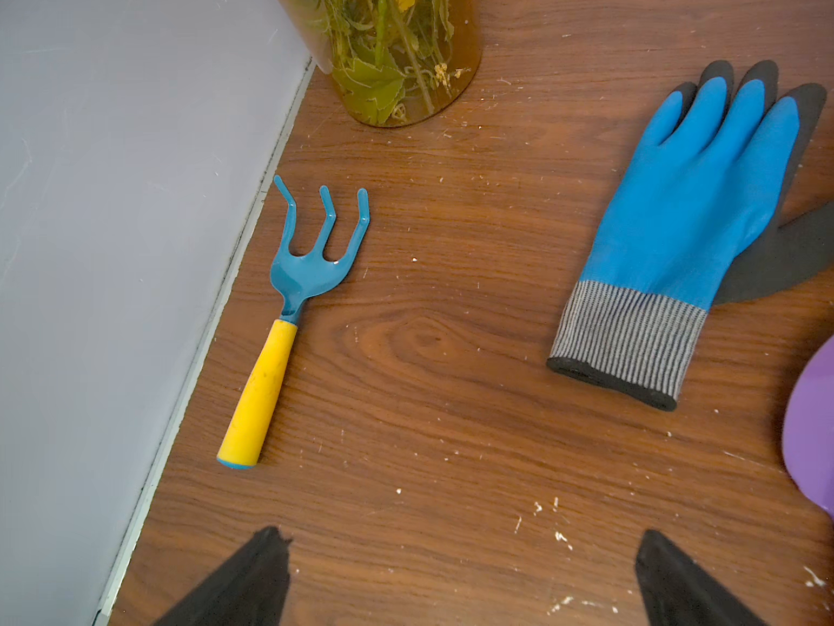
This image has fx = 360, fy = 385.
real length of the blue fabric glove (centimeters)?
22.1 cm
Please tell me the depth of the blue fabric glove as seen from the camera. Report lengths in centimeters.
23.9 cm
